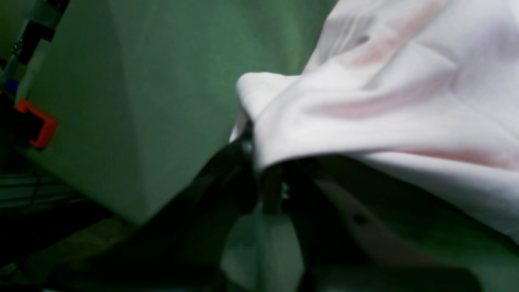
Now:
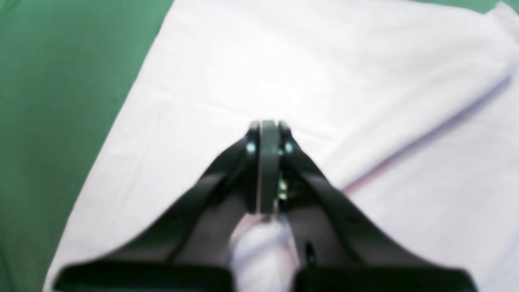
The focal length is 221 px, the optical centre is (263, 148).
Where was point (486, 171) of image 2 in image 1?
out of view
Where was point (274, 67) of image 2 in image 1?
out of view
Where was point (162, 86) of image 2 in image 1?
out of view
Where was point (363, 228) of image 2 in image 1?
on the gripper
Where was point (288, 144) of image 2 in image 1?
moved
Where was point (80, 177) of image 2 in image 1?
out of view
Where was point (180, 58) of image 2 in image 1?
out of view
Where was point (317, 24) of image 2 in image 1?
out of view
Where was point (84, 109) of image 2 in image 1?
out of view
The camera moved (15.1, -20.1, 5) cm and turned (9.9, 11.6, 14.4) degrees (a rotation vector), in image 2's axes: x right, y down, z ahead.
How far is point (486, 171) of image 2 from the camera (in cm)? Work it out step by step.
In image 1: out of view, so can't triangulate
Depth by eye: about 14.2 cm
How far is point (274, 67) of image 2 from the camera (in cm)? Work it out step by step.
In image 1: out of view, so can't triangulate
Depth by eye: about 17.0 cm
